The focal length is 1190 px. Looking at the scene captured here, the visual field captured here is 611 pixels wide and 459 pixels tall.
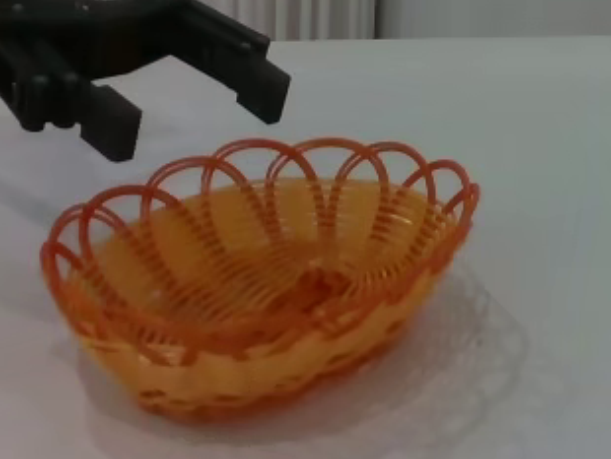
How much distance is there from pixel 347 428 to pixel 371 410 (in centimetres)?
1.3

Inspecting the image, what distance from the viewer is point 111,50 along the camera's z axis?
41.9 cm

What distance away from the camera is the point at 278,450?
361 millimetres

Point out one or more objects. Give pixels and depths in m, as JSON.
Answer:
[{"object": "basket", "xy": [274, 351], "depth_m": 0.351}]

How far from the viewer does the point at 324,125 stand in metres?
0.642

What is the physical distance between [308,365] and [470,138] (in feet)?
0.958

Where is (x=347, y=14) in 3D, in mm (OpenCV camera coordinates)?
(73, -380, 2097)

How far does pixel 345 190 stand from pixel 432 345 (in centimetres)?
7.7

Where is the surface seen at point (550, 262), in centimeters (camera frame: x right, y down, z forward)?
(10.1, 1.4, 48.7)

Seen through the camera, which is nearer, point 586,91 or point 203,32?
point 203,32

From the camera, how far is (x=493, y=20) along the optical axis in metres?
1.518

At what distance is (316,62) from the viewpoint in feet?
2.474

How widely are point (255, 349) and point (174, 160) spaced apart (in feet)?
0.800

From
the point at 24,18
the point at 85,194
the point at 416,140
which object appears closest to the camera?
the point at 24,18

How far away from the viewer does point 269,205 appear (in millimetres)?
467

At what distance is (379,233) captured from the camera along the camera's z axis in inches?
17.81

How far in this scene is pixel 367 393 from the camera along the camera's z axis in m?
0.391

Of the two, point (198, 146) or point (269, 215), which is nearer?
point (269, 215)
